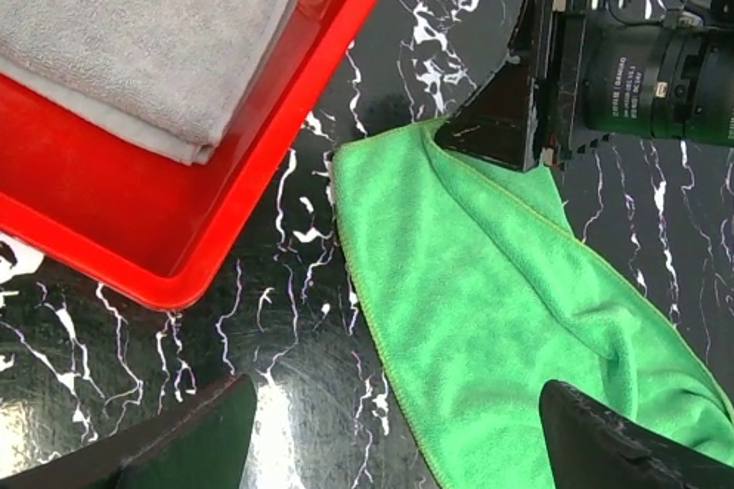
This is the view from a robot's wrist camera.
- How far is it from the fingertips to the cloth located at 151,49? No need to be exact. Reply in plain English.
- It's 11 in.
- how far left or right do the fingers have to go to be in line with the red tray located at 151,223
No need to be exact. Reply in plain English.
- 6 in to the left.
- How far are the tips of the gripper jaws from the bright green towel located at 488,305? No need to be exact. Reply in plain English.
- roughly 11 in
